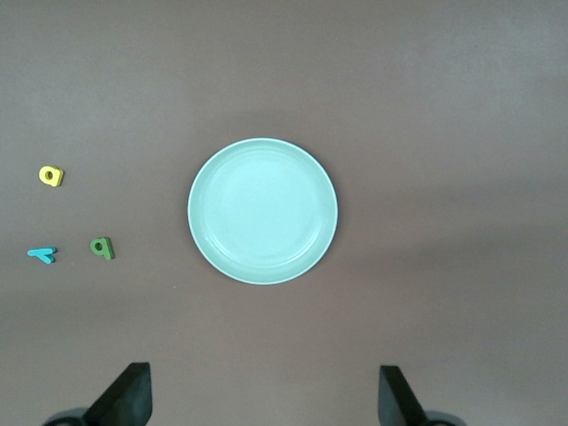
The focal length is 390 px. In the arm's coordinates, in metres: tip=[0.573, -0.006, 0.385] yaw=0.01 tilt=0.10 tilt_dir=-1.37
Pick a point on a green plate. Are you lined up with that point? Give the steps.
Green plate: pixel (263, 211)
Where the gripper would land: (277, 216)
Error right in the image ≈ -0.019 m
Error up in the image ≈ 0.006 m
Image right, in the arm's axes = (cos(yaw), sin(yaw)) = (cos(0.01), sin(0.01)) = (1.000, 0.010)
Image up, in the arm's axes = (-sin(yaw), cos(yaw)) = (-0.010, 1.000)
Move = error right · image right + error up · image up = -0.019 · (1.000, 0.010) + 0.006 · (-0.010, 1.000) = (-0.019, 0.006) m
New position = tip + move = (0.573, -0.006) + (-0.019, 0.006) = (0.554, 0.000) m
Length of the move = √((-0.019)² + 0.006²) = 0.01992 m
Lined up (within 0.02 m)? 0.01992 < 0.02, so yes
